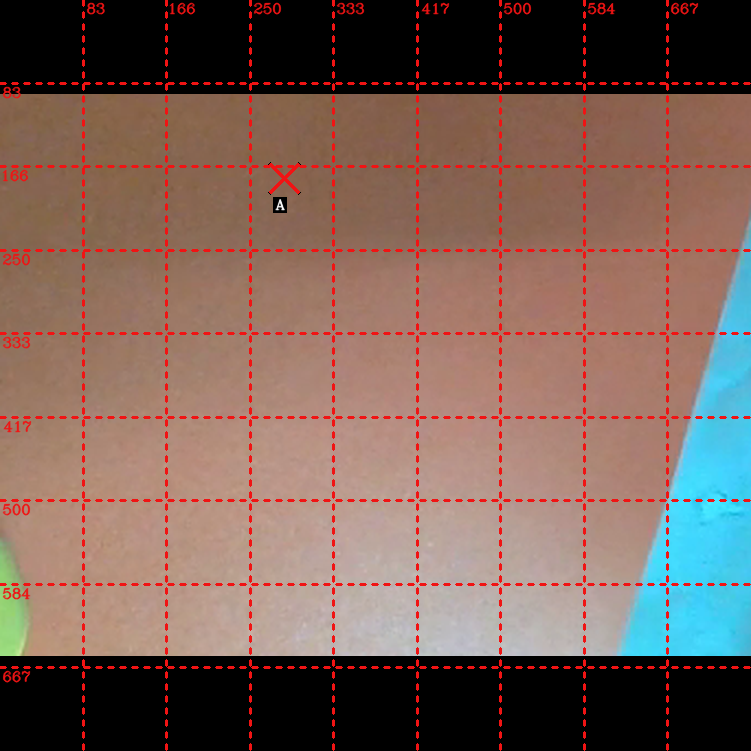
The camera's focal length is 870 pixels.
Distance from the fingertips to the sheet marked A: 4.8 cm.
